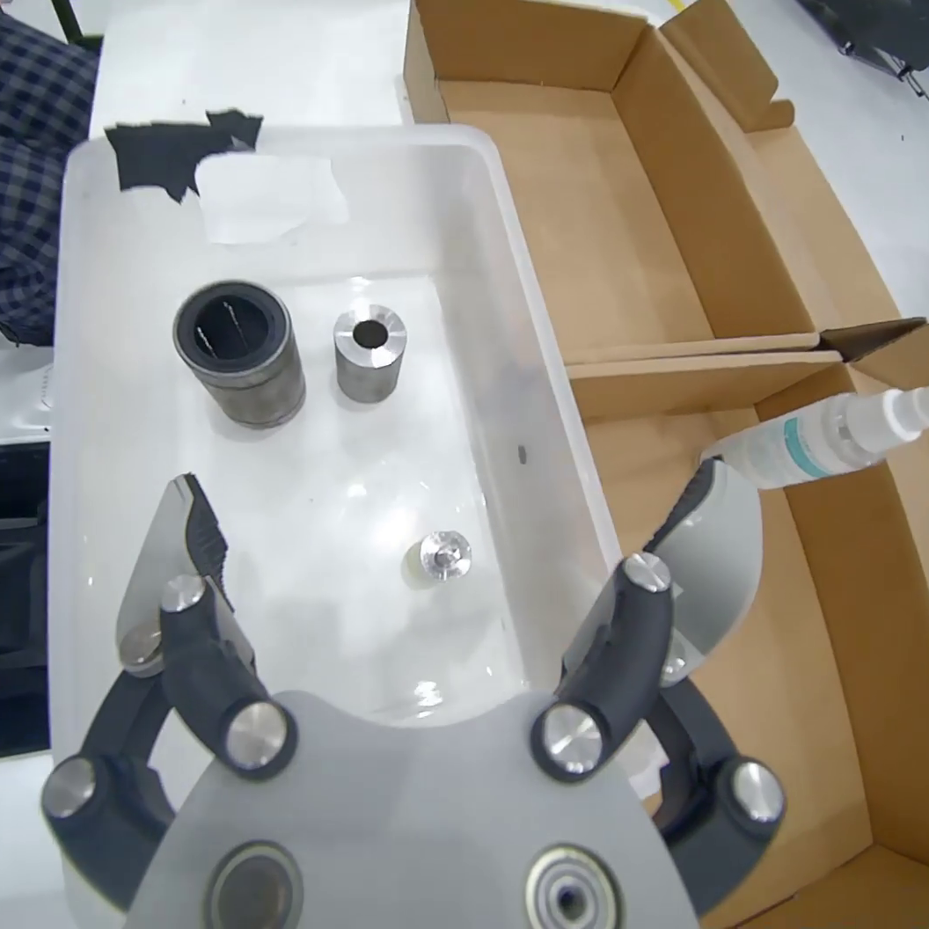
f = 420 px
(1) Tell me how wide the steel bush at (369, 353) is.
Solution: 0.036 meters
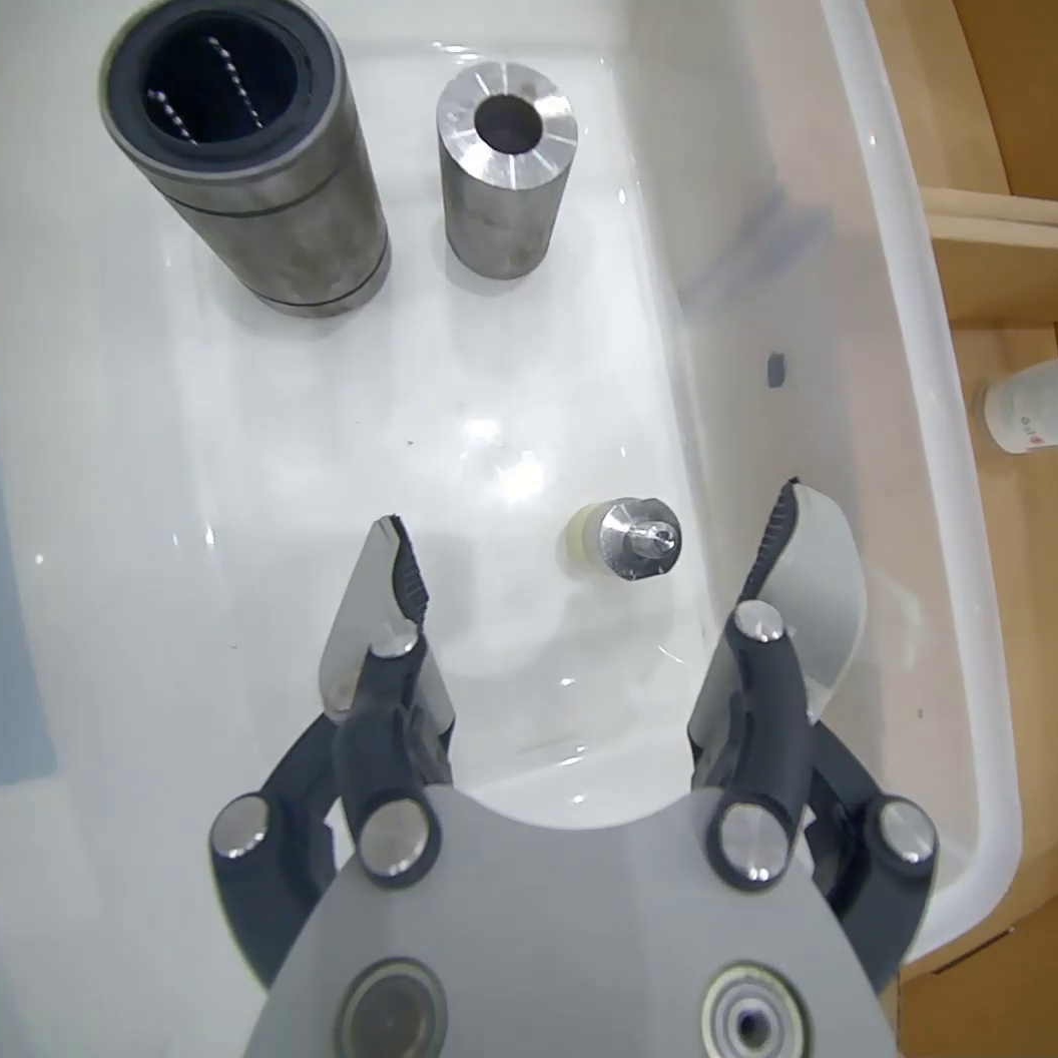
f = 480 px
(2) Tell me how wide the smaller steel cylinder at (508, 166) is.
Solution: 0.038 meters
